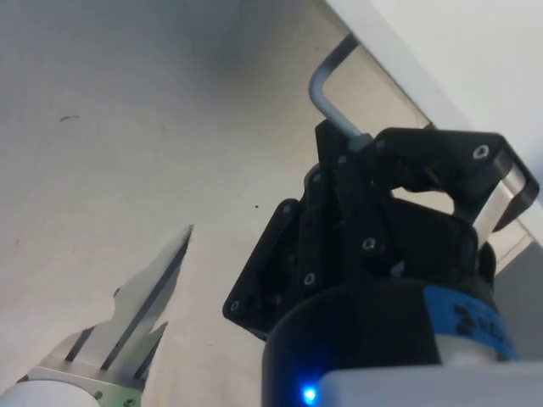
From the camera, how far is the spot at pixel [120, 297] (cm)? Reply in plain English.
That's 53.3 cm.

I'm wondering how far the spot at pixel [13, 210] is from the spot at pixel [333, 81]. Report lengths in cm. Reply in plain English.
approx 31.5 cm

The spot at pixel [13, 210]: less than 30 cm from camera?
Nope

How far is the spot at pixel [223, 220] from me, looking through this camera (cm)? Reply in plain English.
Approximately 53.1 cm.

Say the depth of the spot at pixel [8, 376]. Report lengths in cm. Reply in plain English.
Around 50.5 cm.

